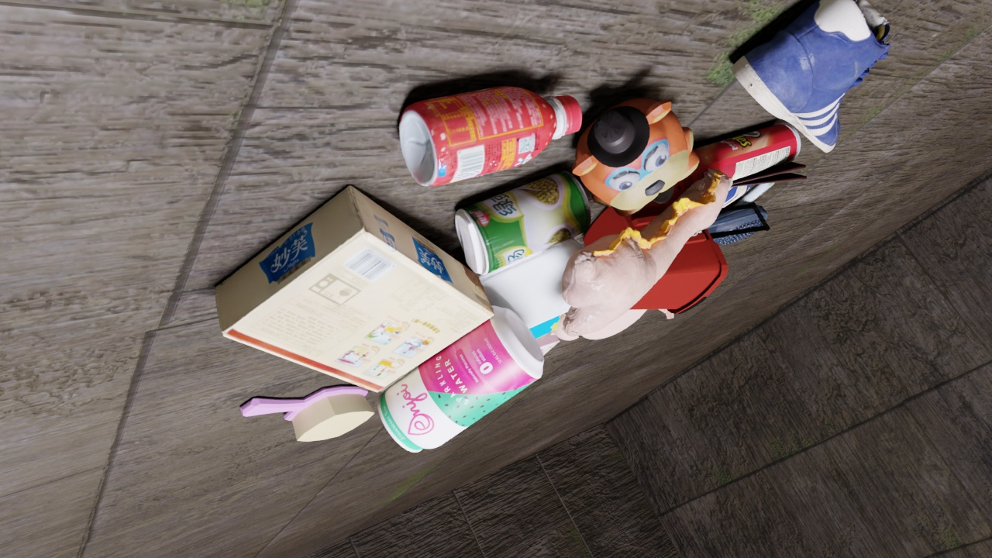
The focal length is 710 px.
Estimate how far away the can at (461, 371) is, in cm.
73.6
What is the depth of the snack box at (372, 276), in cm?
64.0
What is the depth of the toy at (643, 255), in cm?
72.6
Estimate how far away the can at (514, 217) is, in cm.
69.5
